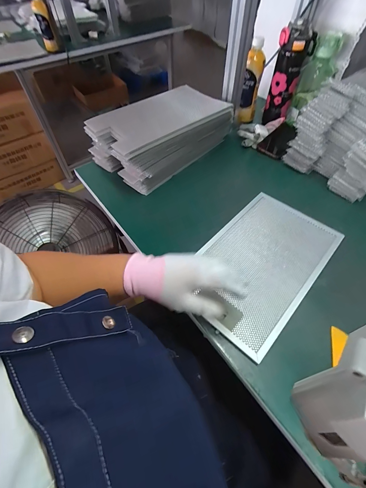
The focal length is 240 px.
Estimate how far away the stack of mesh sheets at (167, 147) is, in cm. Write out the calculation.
Edges: (92, 158), (233, 109)
Physical size ~ 42.5 cm
Size in pixels = sqrt((233 - 92)**2 + (158 - 109)**2) = 149 px
Distance = focal length * physical size / size in pixels = 240 * 42.5 / 149 = 68.5 cm
